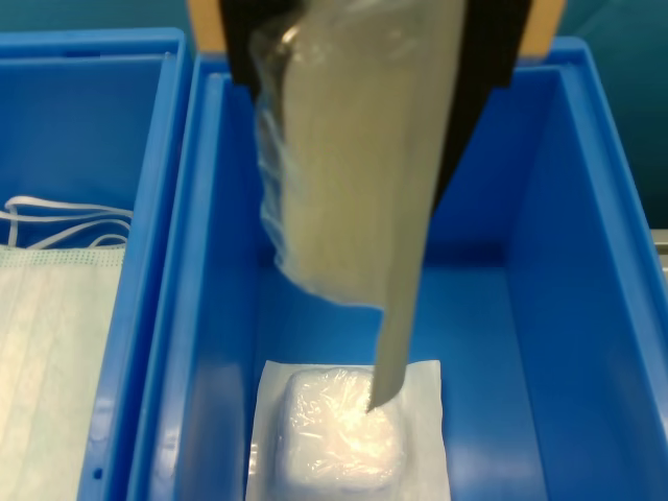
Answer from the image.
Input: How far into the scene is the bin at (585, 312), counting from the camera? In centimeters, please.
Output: about 22.5 centimeters
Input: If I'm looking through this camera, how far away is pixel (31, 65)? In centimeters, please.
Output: about 24.3 centimeters
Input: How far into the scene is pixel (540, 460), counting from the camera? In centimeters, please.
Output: about 27.4 centimeters
